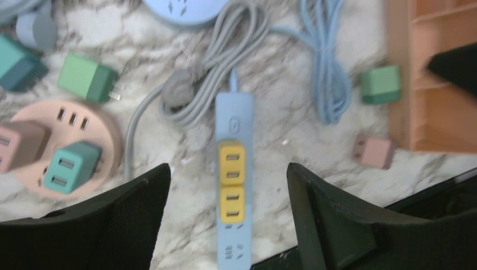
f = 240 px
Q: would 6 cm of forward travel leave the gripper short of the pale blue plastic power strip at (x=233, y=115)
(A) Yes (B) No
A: (A) Yes
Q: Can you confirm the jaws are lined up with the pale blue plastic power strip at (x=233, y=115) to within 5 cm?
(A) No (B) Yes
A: (A) No
